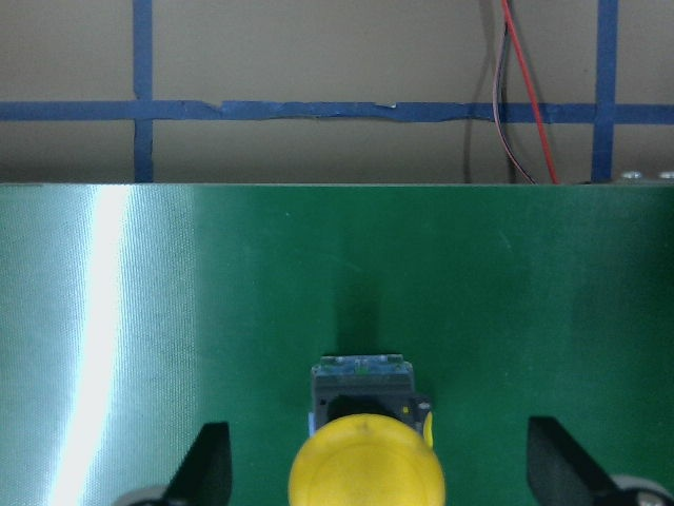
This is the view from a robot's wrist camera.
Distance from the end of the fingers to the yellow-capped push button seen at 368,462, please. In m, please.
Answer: 0.023
